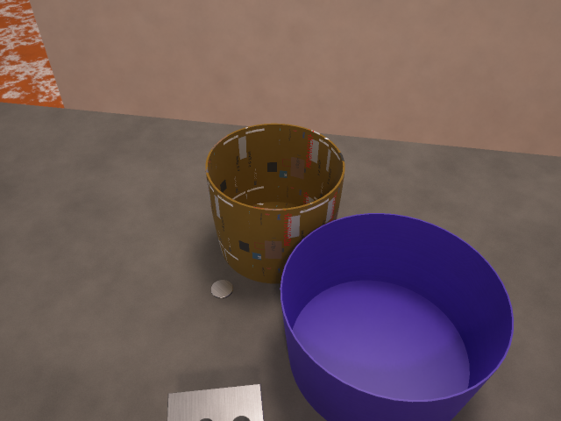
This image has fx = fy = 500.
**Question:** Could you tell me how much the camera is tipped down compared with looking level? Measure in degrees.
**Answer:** 44 degrees.

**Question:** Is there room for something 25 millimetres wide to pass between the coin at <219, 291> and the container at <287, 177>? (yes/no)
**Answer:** No.

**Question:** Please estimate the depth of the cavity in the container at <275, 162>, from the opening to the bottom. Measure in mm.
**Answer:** 86 millimetres.

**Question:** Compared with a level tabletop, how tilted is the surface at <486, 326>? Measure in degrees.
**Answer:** 84 degrees.

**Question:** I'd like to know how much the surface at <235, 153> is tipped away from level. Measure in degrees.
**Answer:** 89 degrees.

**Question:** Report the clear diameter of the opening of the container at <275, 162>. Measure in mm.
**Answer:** 107 millimetres.

